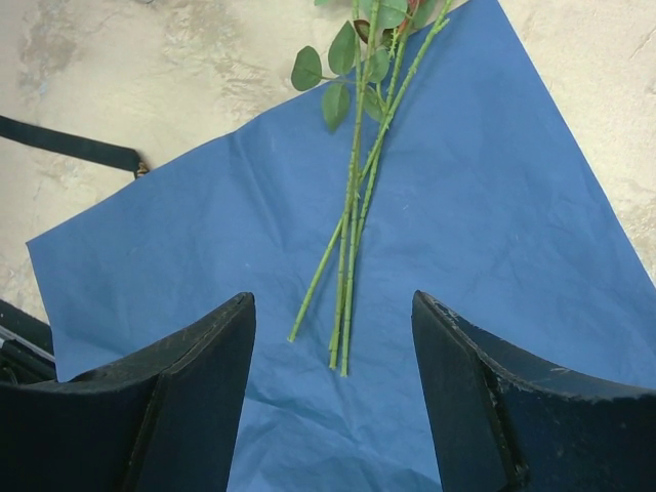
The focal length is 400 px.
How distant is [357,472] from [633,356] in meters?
0.247

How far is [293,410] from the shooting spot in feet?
1.239

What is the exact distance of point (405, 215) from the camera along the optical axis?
1.183ft

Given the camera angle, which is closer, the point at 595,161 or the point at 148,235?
the point at 595,161

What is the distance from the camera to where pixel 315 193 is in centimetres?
38.2

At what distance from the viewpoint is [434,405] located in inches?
4.51

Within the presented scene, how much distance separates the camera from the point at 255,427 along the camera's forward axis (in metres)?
0.385

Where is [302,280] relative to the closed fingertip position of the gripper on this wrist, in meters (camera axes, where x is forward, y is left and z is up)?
(0.232, 0.030, -0.008)

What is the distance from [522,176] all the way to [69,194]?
0.480 metres

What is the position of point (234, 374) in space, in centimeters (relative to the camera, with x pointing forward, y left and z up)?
(11.7, 3.0, -3.6)

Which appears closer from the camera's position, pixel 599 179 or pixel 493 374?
pixel 493 374

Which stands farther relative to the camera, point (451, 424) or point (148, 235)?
point (148, 235)

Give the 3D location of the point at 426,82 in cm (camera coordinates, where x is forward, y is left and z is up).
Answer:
(36.1, -8.2, 15.3)

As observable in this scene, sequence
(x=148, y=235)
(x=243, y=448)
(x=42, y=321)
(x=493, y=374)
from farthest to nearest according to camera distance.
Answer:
1. (x=42, y=321)
2. (x=148, y=235)
3. (x=243, y=448)
4. (x=493, y=374)

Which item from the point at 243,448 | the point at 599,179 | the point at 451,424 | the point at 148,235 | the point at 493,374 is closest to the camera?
the point at 493,374

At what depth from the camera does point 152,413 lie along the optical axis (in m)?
0.067

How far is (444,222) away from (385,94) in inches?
5.00

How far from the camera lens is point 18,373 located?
1.477 feet

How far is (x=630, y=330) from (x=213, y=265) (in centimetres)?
36.6

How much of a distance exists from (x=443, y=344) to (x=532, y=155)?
0.289m

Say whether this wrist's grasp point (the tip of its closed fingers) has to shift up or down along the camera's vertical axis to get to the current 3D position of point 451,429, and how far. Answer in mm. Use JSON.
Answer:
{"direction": "down", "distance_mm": 26}

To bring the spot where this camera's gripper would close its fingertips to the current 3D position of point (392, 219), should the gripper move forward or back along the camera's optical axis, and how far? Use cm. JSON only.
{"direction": "forward", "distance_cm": 21.4}

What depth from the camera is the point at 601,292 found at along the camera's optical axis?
31.9cm

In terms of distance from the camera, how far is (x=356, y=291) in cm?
36.8

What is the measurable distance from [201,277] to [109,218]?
0.416 ft

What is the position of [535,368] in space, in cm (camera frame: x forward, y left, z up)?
(7.7, -3.8, -2.2)

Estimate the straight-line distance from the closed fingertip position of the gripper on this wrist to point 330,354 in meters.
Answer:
0.234
